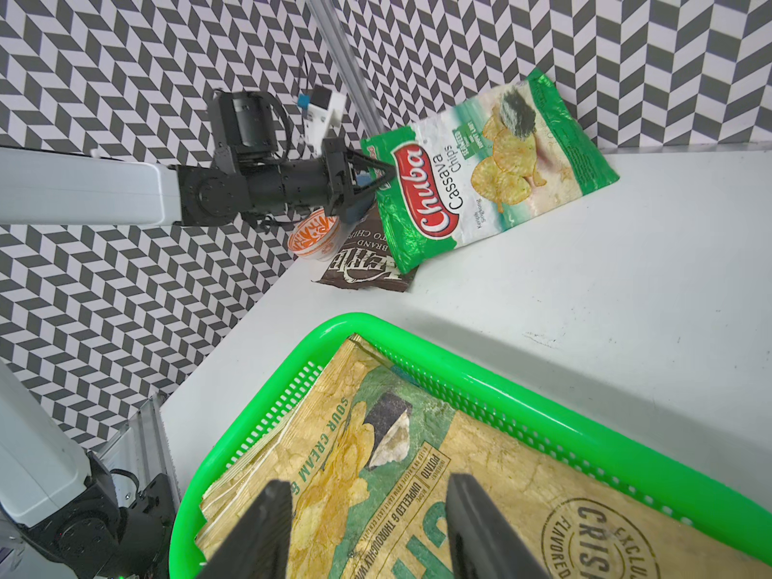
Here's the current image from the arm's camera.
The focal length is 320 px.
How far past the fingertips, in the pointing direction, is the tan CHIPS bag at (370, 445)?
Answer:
around 11.2 centimetres
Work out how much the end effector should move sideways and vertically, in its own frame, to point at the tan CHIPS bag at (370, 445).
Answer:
right by 1.8 centimetres, then down by 11.3 centimetres
